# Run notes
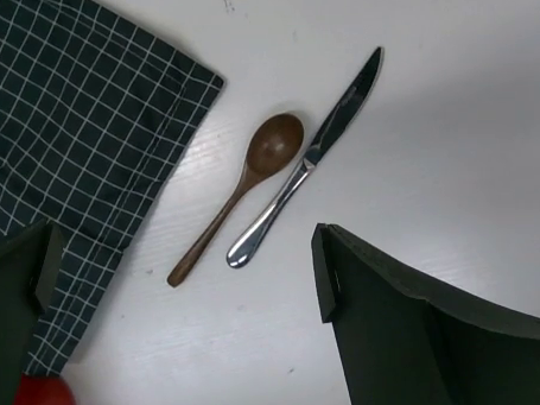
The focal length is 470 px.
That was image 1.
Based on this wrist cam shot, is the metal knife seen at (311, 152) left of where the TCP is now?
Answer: nope
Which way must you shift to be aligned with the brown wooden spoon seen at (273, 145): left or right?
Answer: right
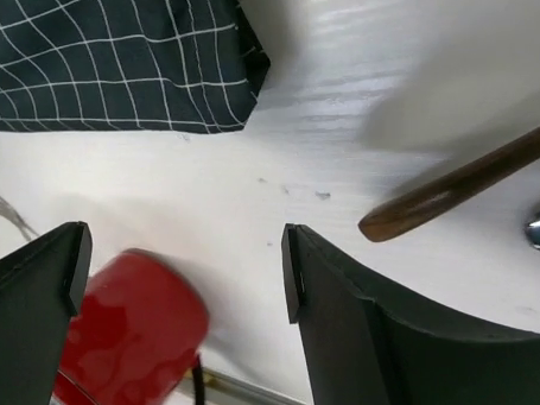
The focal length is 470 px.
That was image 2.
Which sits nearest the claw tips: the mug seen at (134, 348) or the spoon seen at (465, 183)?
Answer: the spoon
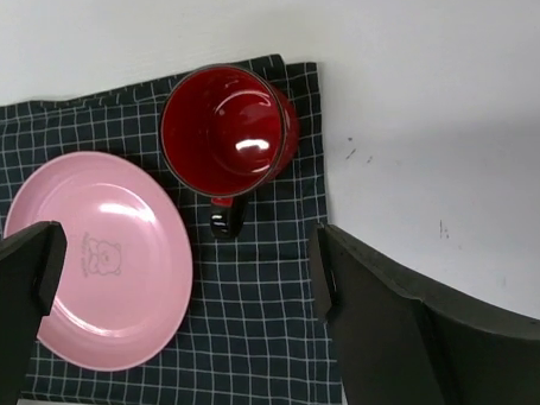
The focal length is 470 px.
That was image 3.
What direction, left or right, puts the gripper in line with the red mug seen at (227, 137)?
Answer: right
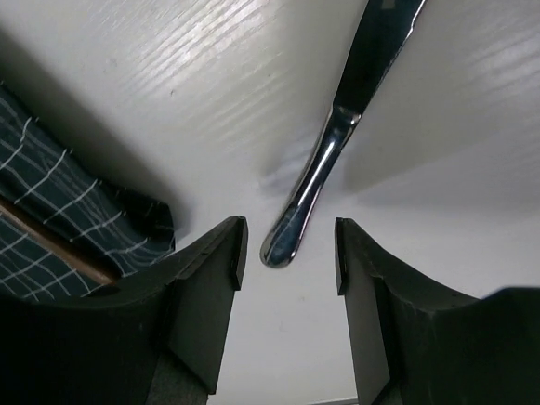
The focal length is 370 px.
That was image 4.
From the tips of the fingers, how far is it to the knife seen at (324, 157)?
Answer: roughly 31 mm
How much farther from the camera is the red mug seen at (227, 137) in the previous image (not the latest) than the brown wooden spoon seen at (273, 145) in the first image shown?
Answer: 65 mm
